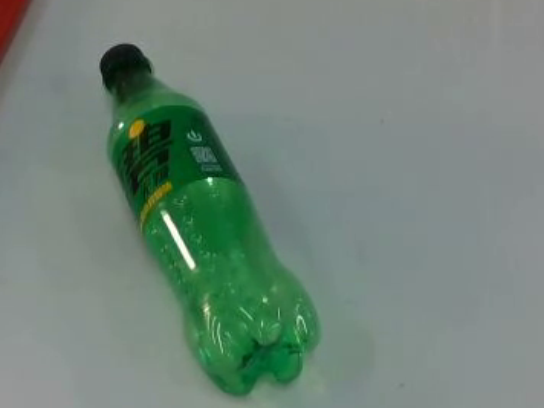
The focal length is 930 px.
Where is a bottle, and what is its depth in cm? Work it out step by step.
Position in the image: (249, 314)
Edge pixels: (147, 245), (247, 189)
Span in the image = √((247 - 147)² + (245 - 189)²) = 115 px
True span ≈ 5.9 cm
Distance from the camera = focal length × true span / span in the image = 930 × 5.9 / 115 = 47.7 cm
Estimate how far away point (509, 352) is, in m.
0.472
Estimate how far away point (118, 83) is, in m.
0.559
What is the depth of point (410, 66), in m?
0.621
